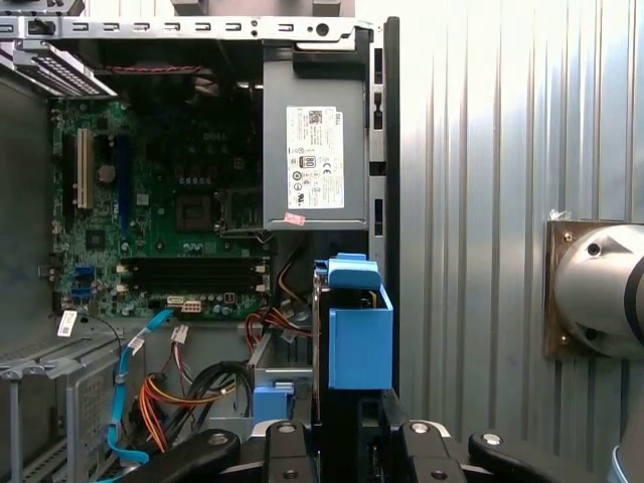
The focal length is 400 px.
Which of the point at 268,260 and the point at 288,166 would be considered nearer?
the point at 288,166

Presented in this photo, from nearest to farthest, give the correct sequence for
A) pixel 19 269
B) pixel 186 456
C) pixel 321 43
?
pixel 186 456, pixel 321 43, pixel 19 269

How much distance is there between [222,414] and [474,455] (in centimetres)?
41.0

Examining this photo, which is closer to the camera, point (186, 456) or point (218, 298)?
point (186, 456)

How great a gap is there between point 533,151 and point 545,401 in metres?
0.297

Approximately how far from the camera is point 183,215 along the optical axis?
0.437m

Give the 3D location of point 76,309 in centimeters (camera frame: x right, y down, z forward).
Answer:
(-27.1, 6.9, 43.6)

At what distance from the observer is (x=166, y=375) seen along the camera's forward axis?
44.8 centimetres

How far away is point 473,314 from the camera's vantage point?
46.4 cm

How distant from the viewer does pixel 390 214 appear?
0.952ft

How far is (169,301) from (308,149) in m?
0.244

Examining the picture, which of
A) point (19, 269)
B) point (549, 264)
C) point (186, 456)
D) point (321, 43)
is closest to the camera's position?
point (186, 456)

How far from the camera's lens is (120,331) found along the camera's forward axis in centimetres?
44.1

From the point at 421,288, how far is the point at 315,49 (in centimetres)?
28.6

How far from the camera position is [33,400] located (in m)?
0.411

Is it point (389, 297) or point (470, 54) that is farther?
point (470, 54)

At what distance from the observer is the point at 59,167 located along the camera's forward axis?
0.436 metres

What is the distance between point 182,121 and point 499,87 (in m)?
0.367

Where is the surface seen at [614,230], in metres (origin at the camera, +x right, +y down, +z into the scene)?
(0.320, -0.017, 0.430)

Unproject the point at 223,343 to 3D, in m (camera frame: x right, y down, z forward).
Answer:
(-0.112, 0.110, 0.453)

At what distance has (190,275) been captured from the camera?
0.435m

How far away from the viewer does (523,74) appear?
0.464 m

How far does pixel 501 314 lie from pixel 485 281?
4.4cm
